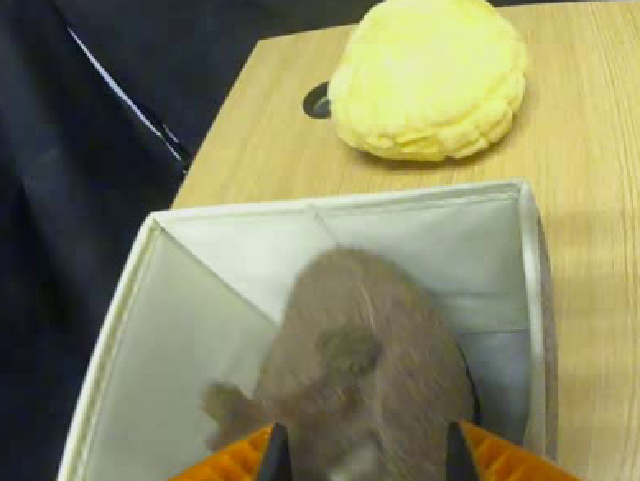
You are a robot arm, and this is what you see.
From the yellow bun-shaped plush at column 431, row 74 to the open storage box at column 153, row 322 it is 0.265 m.
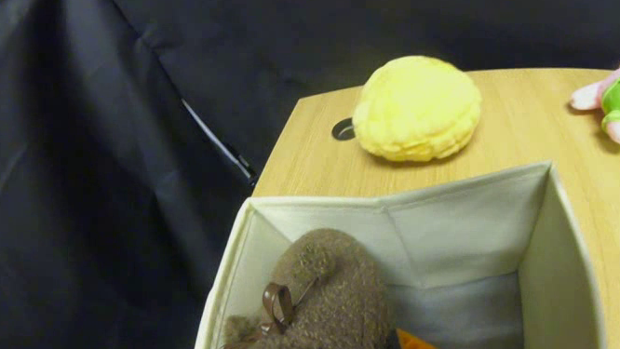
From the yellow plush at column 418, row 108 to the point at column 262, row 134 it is 0.620 m.
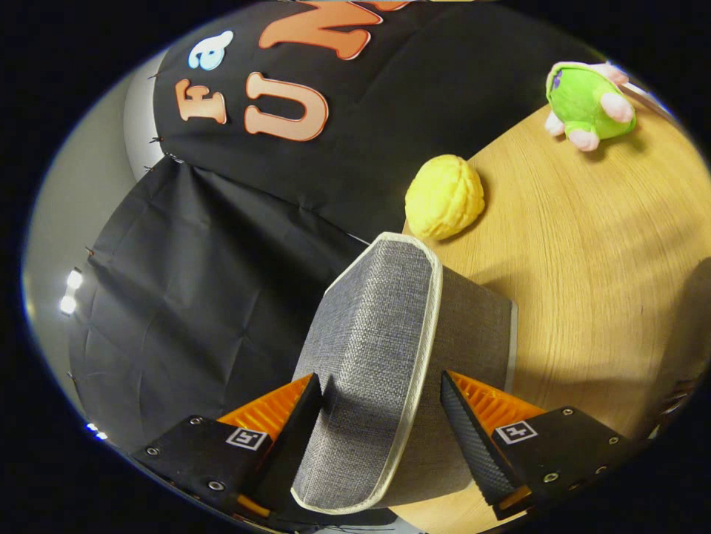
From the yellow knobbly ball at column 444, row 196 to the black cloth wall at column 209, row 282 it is 0.897 m.
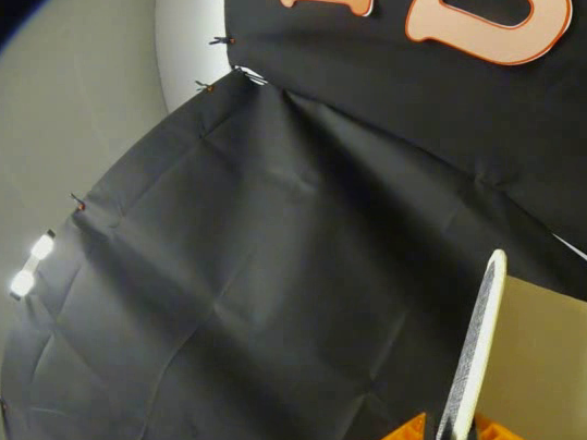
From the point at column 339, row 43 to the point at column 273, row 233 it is 0.596 m.
